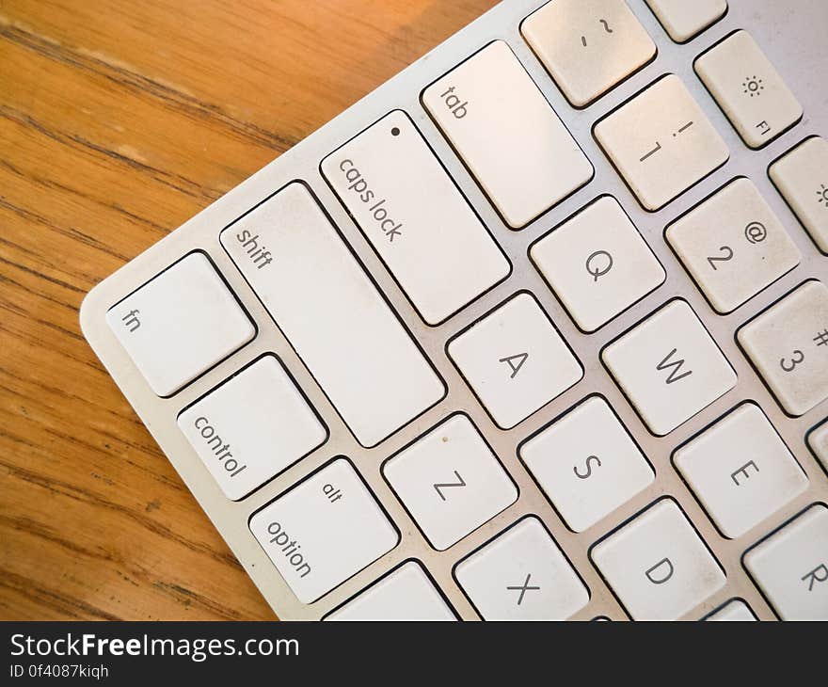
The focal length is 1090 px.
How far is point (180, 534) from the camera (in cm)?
18.1
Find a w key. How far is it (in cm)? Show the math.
Pixel: (669, 367)
Edges: (645, 320), (692, 415)
Apparent size = √((692 - 645)² + (415 - 320)²) = 106 px
Actual size ≈ 1.6 cm
Depth = focal length · actual size / apparent size = 1090 · 1.6 / 106 = 16.5 cm
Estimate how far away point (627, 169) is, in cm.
16.2
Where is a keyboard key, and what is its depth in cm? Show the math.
Pixel: (332, 313)
Edges: (257, 208), (407, 421)
Apparent size = √((407 - 257)² + (421 - 208)²) = 261 px
Actual size ≈ 4.0 cm
Depth = focal length · actual size / apparent size = 1090 · 4.0 / 261 = 16.7 cm
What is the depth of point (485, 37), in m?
0.164
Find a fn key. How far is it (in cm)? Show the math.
Pixel: (180, 324)
Edges: (133, 358), (229, 290)
Apparent size = √((229 - 133)² + (358 - 290)²) = 118 px
Actual size ≈ 1.8 cm
Depth = focal length · actual size / apparent size = 1090 · 1.8 / 118 = 16.6 cm
